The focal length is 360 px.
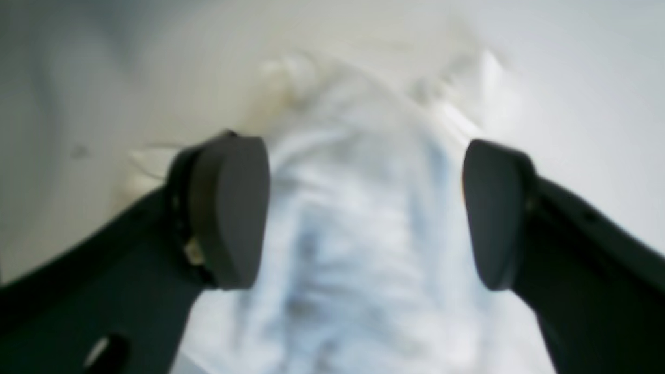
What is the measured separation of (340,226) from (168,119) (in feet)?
0.582

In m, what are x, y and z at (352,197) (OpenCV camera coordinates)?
(0.015, 0.007, 0.251)

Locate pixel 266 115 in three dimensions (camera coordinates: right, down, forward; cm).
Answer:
(-5.2, -5.7, 29.2)

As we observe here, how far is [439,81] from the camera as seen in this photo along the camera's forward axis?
0.269 metres

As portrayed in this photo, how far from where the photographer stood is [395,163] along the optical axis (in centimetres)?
24.9

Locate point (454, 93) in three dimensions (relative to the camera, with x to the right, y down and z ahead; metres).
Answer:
(0.094, -0.071, 0.264)

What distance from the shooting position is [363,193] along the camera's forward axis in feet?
0.819

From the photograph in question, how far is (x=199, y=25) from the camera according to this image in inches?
13.05

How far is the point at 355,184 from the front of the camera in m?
0.252

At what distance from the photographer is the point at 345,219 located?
0.249 metres

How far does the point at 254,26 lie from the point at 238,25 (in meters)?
0.016

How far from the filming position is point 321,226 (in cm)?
25.0

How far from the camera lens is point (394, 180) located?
9.74 inches

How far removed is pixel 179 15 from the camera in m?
0.338
